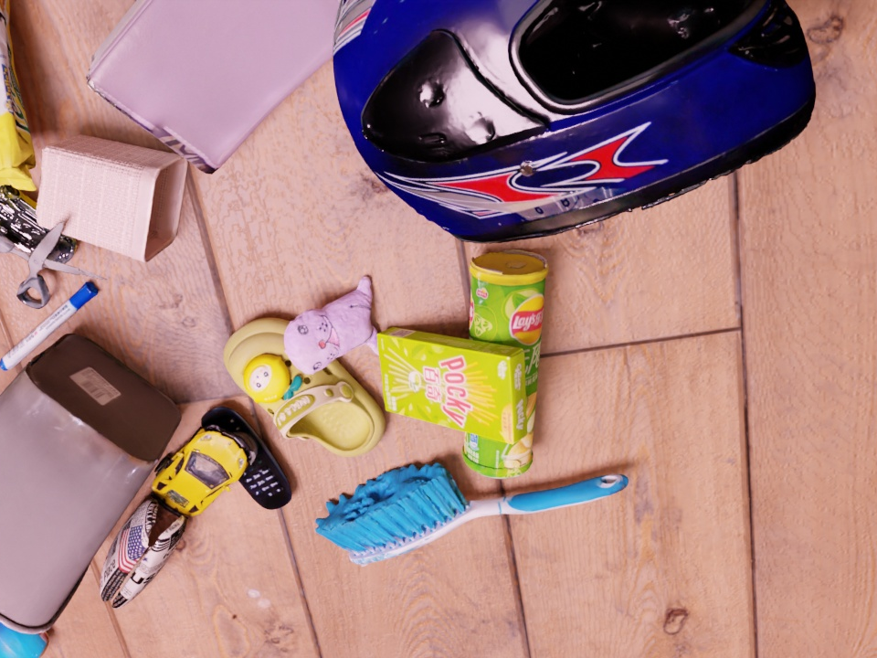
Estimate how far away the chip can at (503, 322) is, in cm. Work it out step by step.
Opposite edges: (509, 249), (500, 478)
Real size across the view ≈ 22.2 cm
Size in the image = sqrt((509 - 500)^2 + (478 - 249)^2) = 229 px
Focal length ≈ 840 px
Depth = focal length * real size / size in the image = 840 * 22.2 / 229 = 81.4 cm
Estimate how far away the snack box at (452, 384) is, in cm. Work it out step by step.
Opposite edges: (380, 372), (526, 397)
Real size across the view ≈ 14.1 cm
Size in the image = sqrt((526 - 380)^2 + (397 - 372)^2) = 148 px
Depth = focal length * real size / size in the image = 840 * 14.1 / 148 = 80.0 cm
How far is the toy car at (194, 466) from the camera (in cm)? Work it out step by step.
Opposite edges: (163, 503), (236, 437)
Real size across the view ≈ 10.5 cm
Size in the image = sqrt((236 - 163)^2 + (503 - 437)^2) = 98 px
Depth = focal length * real size / size in the image = 840 * 10.5 / 98 = 90.0 cm
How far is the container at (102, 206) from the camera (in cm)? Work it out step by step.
Opposite edges: (39, 183), (180, 212)
Real size across the view ≈ 13.4 cm
Size in the image = sqrt((180 - 39)^2 + (212 - 183)^2) = 144 px
Depth = focal length * real size / size in the image = 840 * 13.4 / 144 = 78.2 cm
